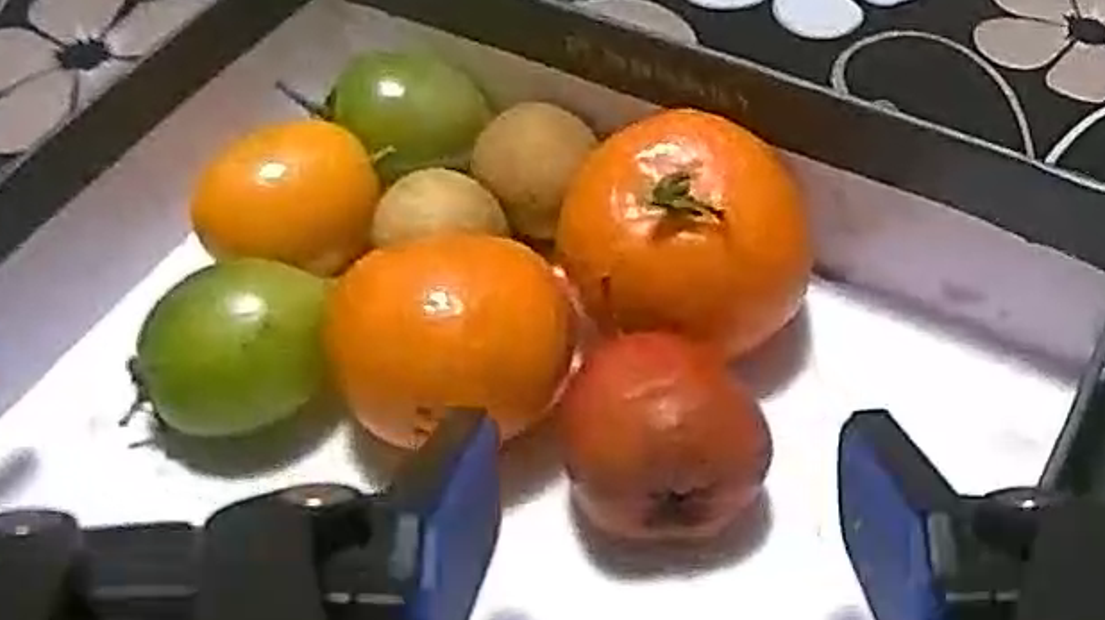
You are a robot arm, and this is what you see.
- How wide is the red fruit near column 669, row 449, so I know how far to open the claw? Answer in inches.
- The red fruit near column 669, row 449: about 1.2 inches.
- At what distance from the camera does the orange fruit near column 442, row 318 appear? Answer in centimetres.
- The depth is 19.3 centimetres.
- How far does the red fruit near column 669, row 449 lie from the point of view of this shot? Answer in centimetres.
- I'd say 18.4 centimetres.
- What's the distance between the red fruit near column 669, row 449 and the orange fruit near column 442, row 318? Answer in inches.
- Roughly 1.5 inches in a straight line.
